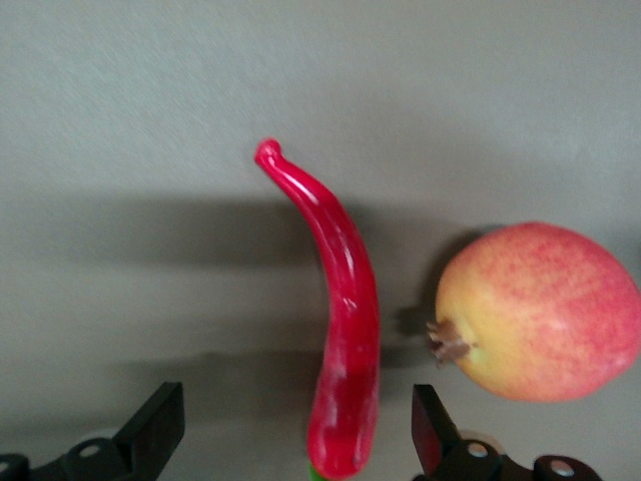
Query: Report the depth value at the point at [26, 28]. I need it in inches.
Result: 5.5 in
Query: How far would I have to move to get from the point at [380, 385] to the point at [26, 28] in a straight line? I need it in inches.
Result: 8.6 in
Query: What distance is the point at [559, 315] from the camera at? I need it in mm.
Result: 139 mm
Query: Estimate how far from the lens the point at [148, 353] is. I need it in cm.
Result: 17.3 cm
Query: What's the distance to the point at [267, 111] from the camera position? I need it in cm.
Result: 16.6 cm
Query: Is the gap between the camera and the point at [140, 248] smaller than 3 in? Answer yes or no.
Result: no
